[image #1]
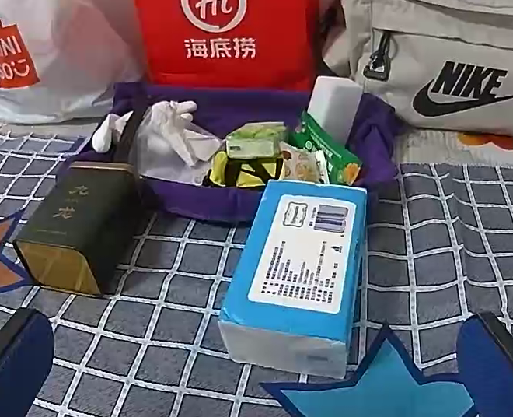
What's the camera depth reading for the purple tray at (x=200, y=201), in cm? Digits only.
45.7
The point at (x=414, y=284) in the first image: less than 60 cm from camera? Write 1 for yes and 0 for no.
1
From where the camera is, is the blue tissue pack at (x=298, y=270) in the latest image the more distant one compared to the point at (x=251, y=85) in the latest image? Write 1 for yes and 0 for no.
0
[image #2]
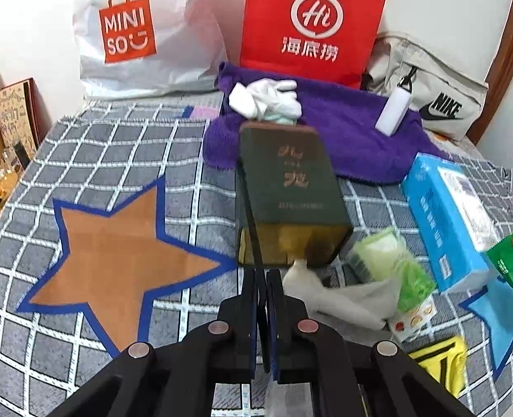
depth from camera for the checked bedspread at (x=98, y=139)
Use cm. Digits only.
27.8
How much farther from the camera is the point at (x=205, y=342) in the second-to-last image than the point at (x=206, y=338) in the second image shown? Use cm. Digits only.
29.6
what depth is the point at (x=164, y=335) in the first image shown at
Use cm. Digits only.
37.6
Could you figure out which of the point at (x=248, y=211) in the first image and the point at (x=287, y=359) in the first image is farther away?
point at (x=248, y=211) in the first image
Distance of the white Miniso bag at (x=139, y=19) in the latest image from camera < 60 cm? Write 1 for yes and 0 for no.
1
